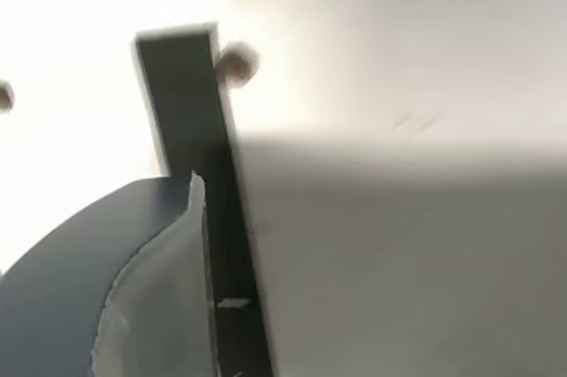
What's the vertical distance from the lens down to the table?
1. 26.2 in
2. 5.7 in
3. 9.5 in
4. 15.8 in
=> 2
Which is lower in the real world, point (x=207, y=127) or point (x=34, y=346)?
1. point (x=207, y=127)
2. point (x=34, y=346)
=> 1
